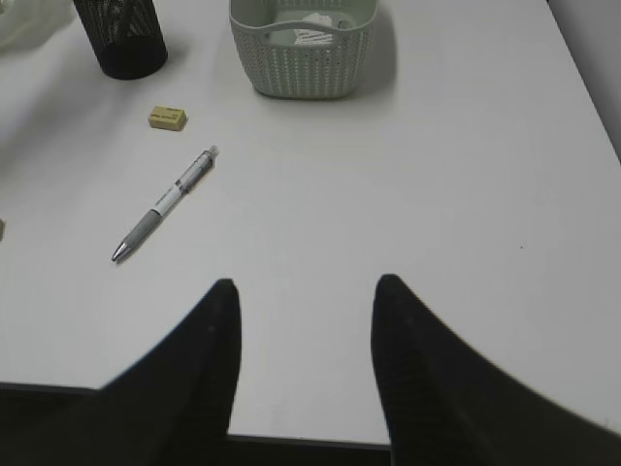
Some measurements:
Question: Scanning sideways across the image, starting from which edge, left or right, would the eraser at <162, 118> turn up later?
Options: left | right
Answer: right

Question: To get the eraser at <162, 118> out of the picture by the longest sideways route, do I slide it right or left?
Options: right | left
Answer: right

